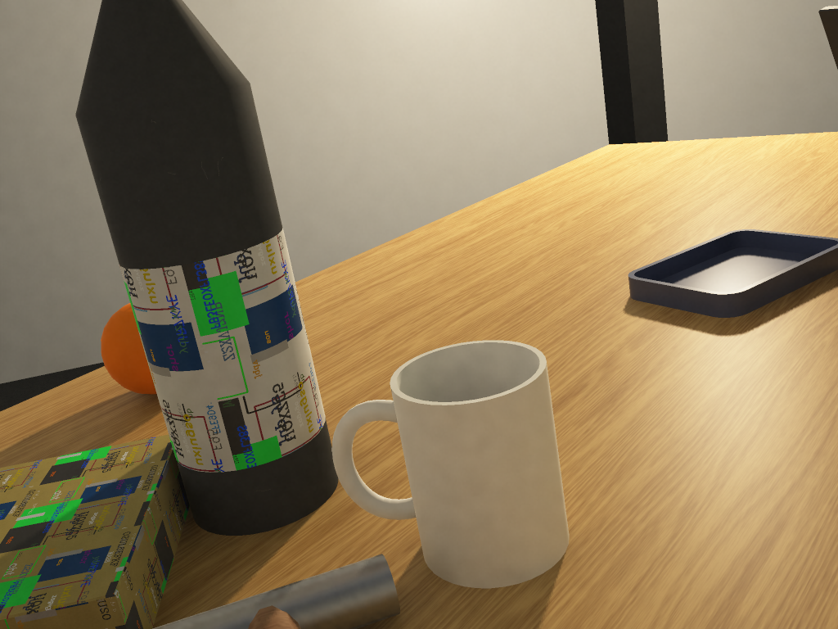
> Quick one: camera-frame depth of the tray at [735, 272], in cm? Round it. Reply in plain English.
The depth of the tray at [735, 272] is 72 cm.
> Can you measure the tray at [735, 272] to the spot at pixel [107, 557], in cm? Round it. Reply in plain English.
The Euclidean distance from the tray at [735, 272] to the spot at pixel [107, 557] measures 56 cm.
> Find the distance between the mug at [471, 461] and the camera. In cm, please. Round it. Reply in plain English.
The camera depth at the mug at [471, 461] is 36 cm.
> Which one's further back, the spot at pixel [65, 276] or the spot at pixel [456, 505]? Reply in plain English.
Of the pair the spot at pixel [65, 276] and the spot at pixel [456, 505], the one farther out is the spot at pixel [65, 276].
